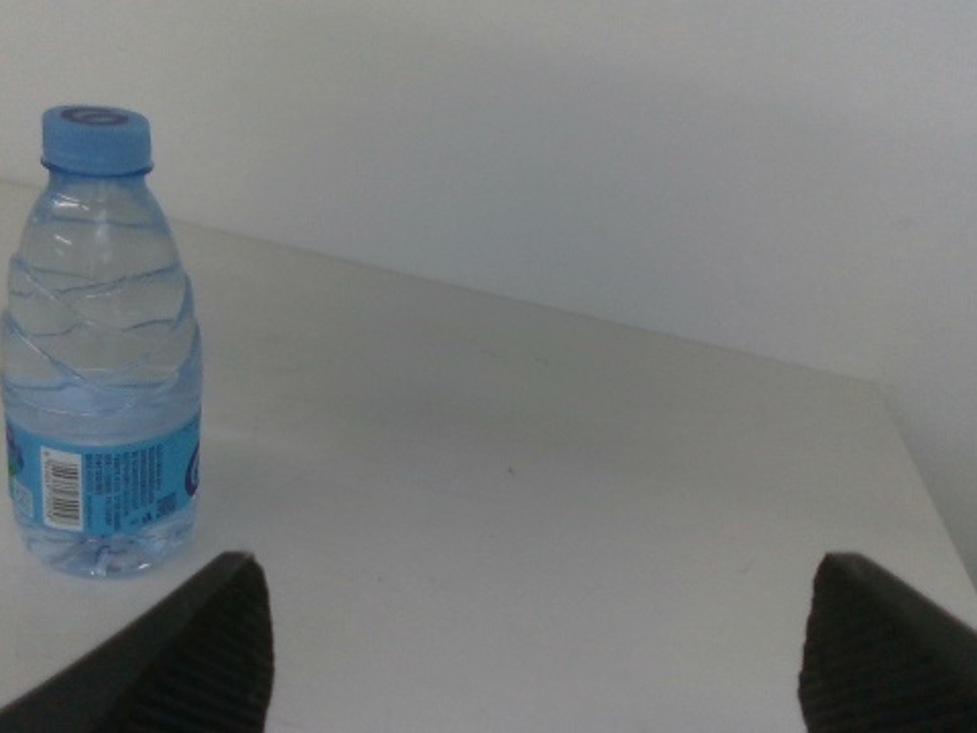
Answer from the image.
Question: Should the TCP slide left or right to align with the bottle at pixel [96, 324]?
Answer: left

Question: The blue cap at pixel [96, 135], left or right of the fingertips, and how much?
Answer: left: 13.0 centimetres

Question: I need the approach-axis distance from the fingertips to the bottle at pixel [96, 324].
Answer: approx. 18.7 centimetres

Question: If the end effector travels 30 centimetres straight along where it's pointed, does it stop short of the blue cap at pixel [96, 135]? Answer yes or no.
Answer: no

